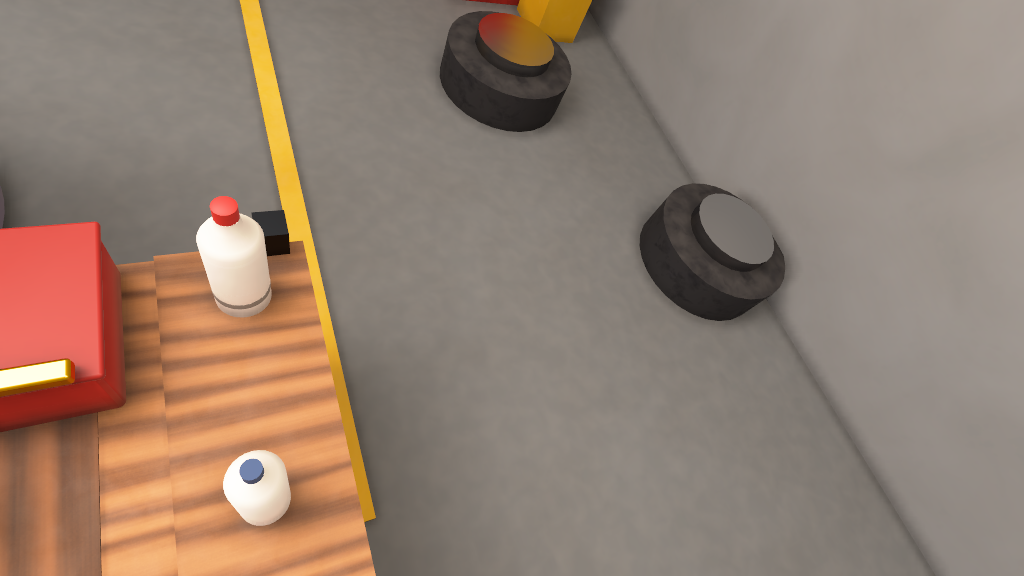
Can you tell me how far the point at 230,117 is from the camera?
1299 mm

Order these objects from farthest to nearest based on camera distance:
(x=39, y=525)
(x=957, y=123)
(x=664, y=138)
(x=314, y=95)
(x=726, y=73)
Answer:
(x=664, y=138) → (x=726, y=73) → (x=314, y=95) → (x=957, y=123) → (x=39, y=525)

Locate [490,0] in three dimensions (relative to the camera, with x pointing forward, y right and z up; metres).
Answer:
(1.919, -0.080, 1.069)

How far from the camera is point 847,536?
1.255 meters

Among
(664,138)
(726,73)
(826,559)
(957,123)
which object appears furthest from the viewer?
(664,138)

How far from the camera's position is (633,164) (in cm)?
171.6

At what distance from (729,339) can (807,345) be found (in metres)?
0.243

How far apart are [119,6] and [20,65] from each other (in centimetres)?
30.7

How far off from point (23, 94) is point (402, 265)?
0.914m

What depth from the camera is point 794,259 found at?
1487 mm

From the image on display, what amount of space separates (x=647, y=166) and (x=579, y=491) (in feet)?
3.606

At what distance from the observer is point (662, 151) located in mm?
1804

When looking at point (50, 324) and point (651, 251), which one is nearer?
point (50, 324)

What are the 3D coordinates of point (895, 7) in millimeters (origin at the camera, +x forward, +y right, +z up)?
(1174, 872, 638)

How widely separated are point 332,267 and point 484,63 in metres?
0.765

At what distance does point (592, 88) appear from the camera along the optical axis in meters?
1.861

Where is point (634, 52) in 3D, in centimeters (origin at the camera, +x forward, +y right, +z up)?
(193.4, 45.9, 88.2)

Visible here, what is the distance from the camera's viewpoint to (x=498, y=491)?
104.7cm

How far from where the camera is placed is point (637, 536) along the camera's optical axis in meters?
1.091

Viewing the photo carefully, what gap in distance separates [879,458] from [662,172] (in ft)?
3.381

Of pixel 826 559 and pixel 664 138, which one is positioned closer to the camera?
pixel 826 559

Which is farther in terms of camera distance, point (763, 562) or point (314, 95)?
point (314, 95)

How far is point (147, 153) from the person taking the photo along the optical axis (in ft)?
3.862
